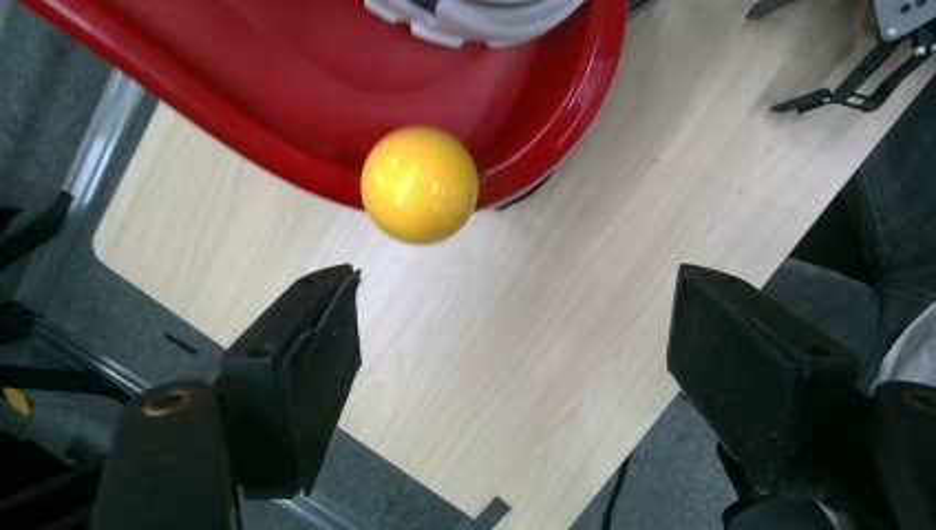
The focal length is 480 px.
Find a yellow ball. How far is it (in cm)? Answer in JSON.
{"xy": [420, 186], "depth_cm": 11.6}
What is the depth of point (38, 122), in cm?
115.4
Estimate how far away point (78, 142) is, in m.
1.153
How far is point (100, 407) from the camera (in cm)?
125.1
